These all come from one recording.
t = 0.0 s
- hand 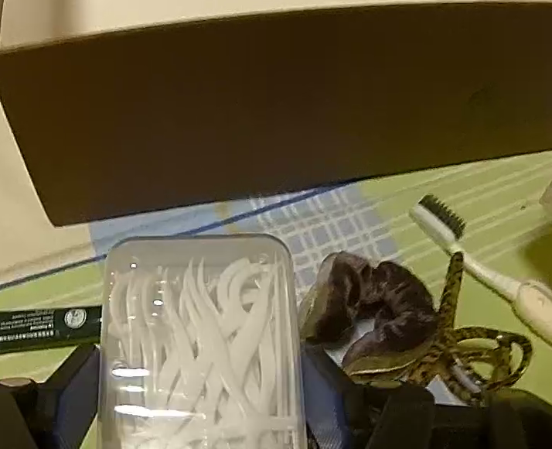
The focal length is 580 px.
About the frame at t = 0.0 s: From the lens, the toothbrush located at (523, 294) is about 27.2 centimetres away.
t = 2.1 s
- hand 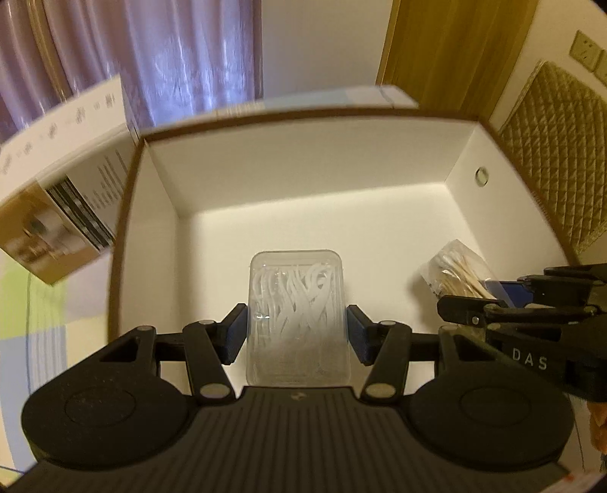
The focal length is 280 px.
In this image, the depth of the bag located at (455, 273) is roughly 17.2 centimetres.
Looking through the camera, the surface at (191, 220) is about 28.9 centimetres away.
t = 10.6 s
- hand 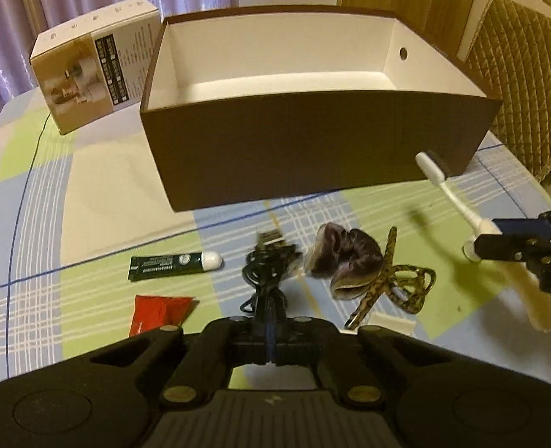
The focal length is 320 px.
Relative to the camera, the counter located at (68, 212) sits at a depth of 29.0 centimetres.
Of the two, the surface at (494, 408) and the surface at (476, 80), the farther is the surface at (476, 80).
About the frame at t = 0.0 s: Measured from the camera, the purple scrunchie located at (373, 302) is 24.5 centimetres away.
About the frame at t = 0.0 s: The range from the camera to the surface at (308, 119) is 26.4 centimetres.
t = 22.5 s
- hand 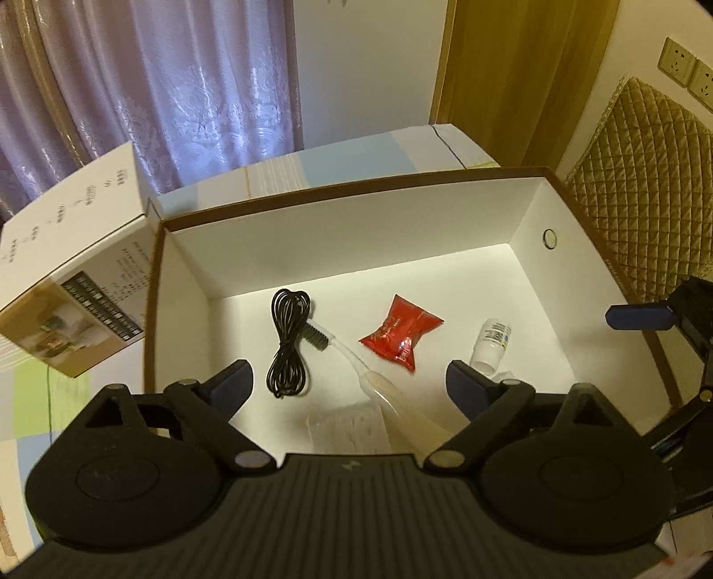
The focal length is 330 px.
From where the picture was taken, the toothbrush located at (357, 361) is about 28.2 centimetres away.
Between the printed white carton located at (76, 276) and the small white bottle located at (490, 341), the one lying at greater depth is the small white bottle.
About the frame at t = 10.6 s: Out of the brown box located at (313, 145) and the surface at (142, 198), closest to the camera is the brown box located at (313, 145).
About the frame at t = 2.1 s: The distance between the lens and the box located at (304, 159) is 26.1 centimetres.
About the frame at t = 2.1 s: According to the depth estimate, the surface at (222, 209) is 29.8 centimetres from the camera.
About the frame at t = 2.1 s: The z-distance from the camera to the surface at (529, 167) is 56.2 centimetres.
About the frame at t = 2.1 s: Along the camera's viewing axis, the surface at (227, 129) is 21.2 centimetres out.
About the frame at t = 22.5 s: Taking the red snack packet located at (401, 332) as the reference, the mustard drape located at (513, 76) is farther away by 18.6 centimetres.
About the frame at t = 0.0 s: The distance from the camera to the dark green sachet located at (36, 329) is 24.5 centimetres.
